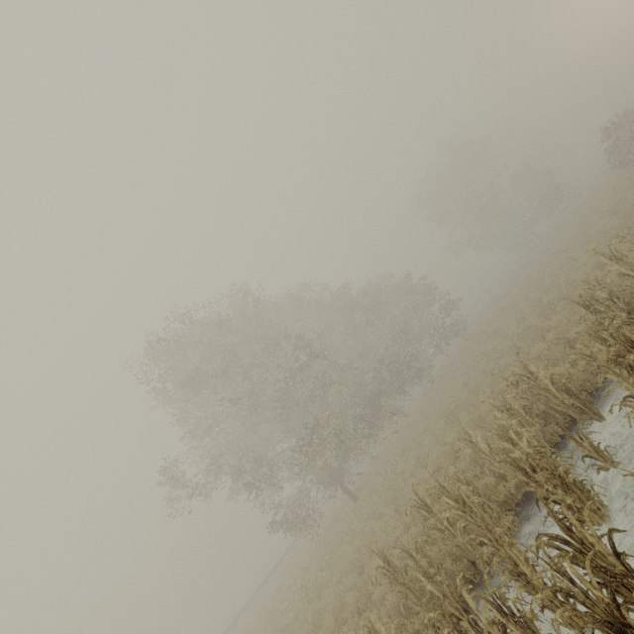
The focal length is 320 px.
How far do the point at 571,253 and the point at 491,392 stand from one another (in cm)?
1288

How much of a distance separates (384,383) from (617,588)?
21.3m

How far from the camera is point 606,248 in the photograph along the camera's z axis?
1347 cm

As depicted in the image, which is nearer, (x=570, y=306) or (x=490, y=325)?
(x=570, y=306)

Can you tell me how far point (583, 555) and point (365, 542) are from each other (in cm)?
1147

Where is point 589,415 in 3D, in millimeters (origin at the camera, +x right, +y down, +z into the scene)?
(5825, 2104, 6766)

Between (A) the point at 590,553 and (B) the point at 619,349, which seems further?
(B) the point at 619,349

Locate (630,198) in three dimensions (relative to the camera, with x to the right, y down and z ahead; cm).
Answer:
(1624, -613, 1642)

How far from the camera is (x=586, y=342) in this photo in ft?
30.2

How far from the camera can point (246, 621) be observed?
81.4ft

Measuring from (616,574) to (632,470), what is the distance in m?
2.75

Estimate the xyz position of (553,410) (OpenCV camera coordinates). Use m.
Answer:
(6.11, 2.42, 8.20)

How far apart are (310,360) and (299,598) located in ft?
37.1

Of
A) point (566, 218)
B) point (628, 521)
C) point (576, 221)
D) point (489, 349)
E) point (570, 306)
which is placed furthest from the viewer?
point (566, 218)

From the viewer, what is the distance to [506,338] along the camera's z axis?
1772cm

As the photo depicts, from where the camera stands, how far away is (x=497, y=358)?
1622 centimetres

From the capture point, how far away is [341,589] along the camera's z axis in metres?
12.4

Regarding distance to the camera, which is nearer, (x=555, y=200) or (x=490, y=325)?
(x=490, y=325)

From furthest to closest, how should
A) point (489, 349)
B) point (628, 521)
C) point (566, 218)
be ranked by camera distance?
point (566, 218)
point (489, 349)
point (628, 521)
